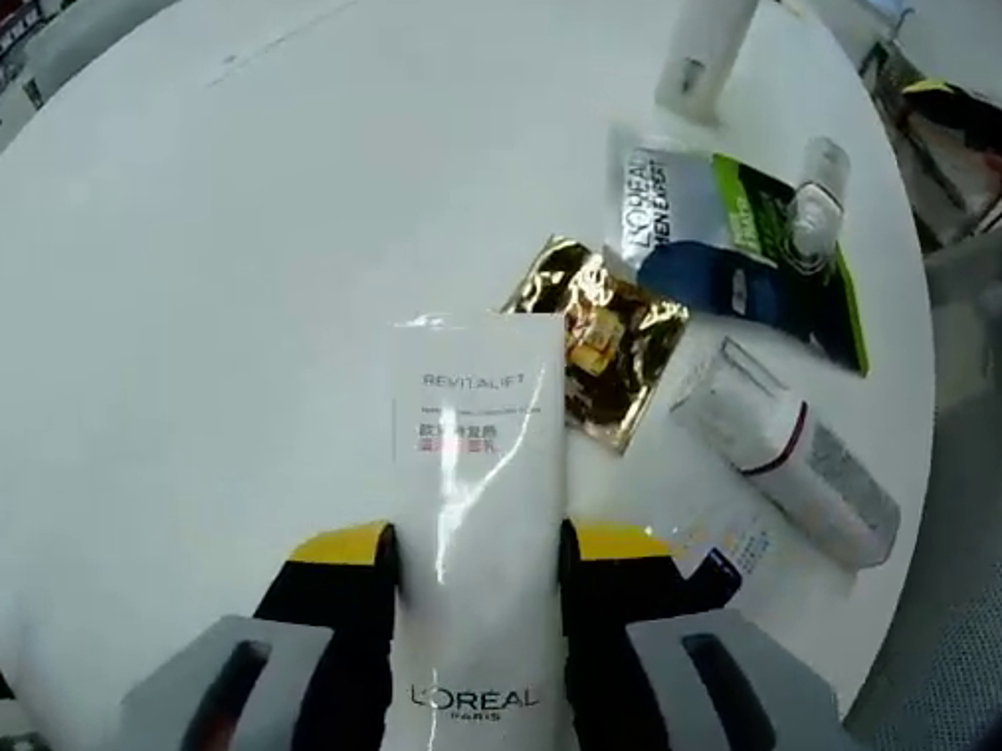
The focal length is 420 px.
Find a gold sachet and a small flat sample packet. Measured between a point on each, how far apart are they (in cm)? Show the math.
Gold sachet: pixel (604, 333), depth ≈ 14.8 cm
Small flat sample packet: pixel (721, 541), depth ≈ 11.6 cm
Difference across the image ≈ 8.4 cm
Depth difference = 14.8 - 11.6 = 3.2 cm
Distance = sqrt(difference across the image^2 + depth difference^2) = sqrt(8.4^2 + 3.2^2) = 9.0 cm
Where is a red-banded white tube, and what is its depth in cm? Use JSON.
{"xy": [791, 454], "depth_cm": 10.2}
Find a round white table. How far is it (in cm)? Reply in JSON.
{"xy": [185, 256], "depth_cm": 17.1}
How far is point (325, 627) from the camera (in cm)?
6.1
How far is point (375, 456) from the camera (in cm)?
13.4
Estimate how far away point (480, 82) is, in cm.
22.2
